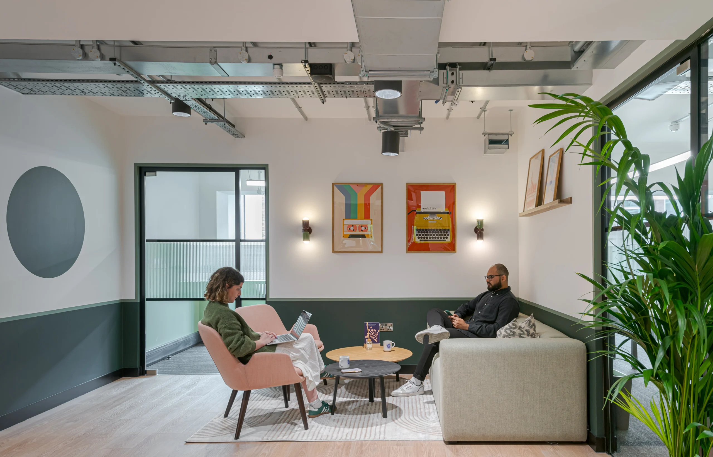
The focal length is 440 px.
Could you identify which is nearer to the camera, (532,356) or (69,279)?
(532,356)

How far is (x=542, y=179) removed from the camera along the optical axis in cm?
437

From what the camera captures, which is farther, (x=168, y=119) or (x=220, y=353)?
(x=168, y=119)

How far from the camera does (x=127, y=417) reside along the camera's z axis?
12.8 feet

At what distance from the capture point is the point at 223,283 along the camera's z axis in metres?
3.52

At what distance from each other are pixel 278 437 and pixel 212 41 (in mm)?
2936

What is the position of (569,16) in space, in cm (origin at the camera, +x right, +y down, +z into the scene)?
(104, -104, 218)

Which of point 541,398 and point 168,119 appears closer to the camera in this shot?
point 541,398

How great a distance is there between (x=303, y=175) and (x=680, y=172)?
12.7ft

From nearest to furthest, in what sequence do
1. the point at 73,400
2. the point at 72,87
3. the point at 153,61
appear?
the point at 153,61 < the point at 72,87 < the point at 73,400

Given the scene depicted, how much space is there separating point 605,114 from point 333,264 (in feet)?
12.8

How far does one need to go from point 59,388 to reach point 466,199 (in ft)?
15.4

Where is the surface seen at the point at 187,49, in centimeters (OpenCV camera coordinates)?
(-115, -121, 302)

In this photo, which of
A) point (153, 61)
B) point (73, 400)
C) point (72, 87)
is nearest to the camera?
point (153, 61)

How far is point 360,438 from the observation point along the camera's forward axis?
340cm

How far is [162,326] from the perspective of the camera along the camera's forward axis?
562 centimetres

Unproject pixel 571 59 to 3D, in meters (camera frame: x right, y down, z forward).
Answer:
(1.50, -1.18, 3.11)

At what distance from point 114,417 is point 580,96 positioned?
4303 mm

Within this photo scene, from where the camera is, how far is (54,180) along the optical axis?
14.2 ft

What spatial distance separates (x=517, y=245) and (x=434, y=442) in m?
2.75

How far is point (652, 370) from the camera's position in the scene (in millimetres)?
1712

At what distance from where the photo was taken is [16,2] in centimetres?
208

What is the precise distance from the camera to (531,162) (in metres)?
4.73
